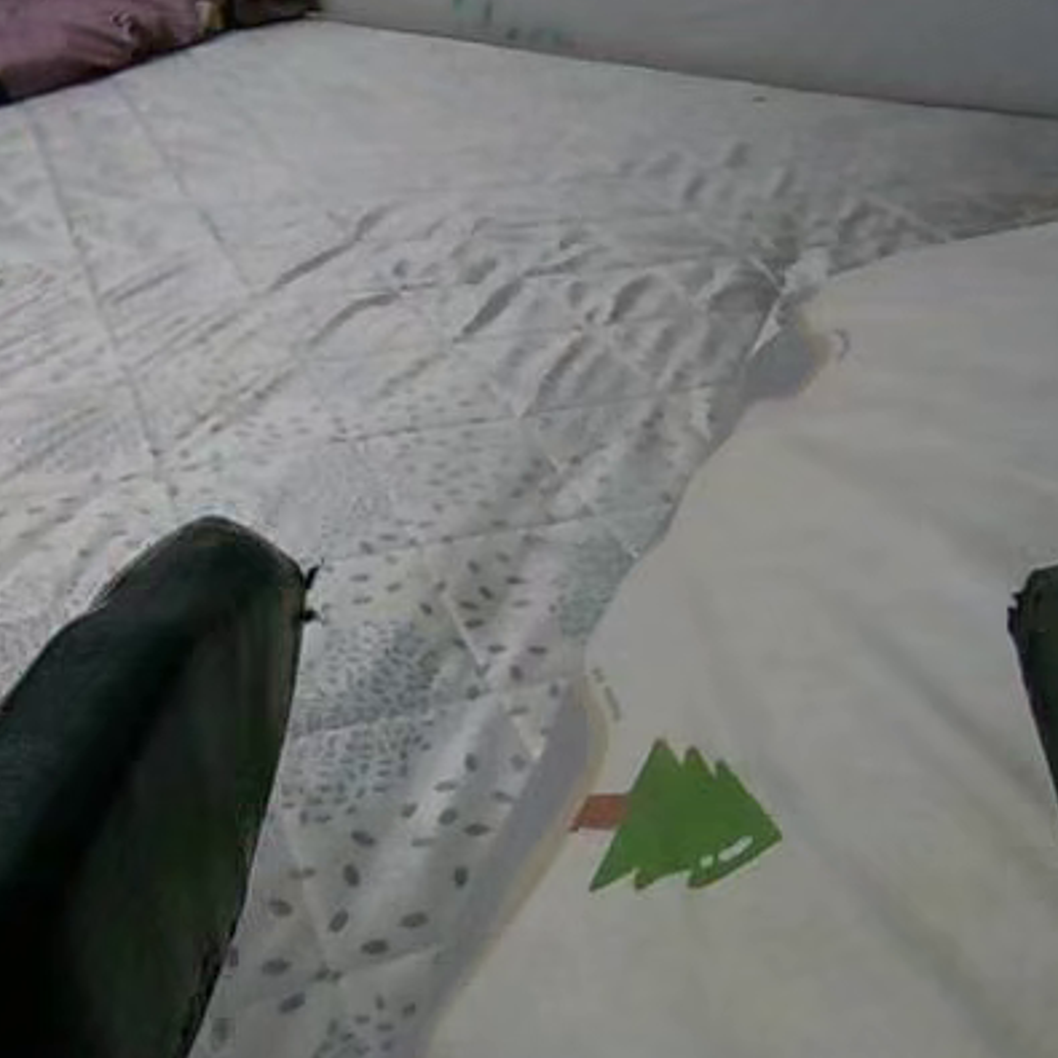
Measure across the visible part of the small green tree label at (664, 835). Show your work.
Real size ≈ 3.9 cm
Endpoints: (598, 891), (737, 774)
Size in the image = sqrt((737 - 598)^2 + (891 - 774)^2) = 182 px
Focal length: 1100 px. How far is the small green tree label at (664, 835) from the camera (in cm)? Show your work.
Distance from the camera = focal length * real size / size in the image = 1100 * 3.9 / 182 = 23.6 cm
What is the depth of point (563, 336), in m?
0.721
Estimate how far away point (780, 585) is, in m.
0.286
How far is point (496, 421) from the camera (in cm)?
62.5
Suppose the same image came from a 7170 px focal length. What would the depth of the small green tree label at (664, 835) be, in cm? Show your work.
Distance from the camera = focal length * real size / size in the image = 7170 * 3.9 / 182 = 153.6 cm
